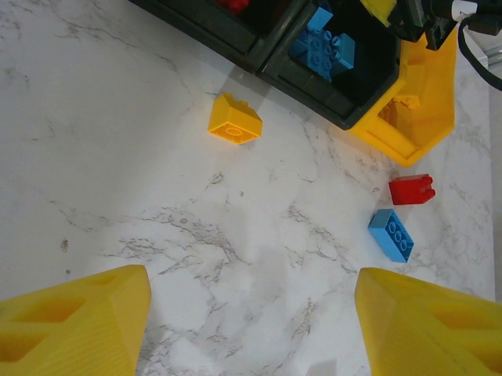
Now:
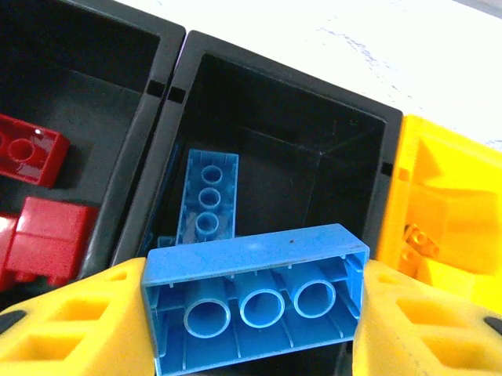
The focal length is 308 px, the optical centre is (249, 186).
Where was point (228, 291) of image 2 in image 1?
moved
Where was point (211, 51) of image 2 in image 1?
out of view
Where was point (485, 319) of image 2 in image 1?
on the gripper
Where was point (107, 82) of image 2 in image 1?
out of view
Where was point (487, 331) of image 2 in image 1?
on the gripper
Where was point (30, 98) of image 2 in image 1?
out of view
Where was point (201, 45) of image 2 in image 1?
out of view
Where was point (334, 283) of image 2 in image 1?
on the gripper
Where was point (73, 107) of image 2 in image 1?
out of view
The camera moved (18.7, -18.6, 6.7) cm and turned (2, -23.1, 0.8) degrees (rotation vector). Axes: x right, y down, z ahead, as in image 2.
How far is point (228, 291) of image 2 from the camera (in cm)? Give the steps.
In image 1: it moved, so can't triangulate
Estimated depth ≈ 8.8 cm
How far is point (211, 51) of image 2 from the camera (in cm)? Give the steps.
In image 1: out of view, so can't triangulate
Estimated depth ≈ 14.6 cm
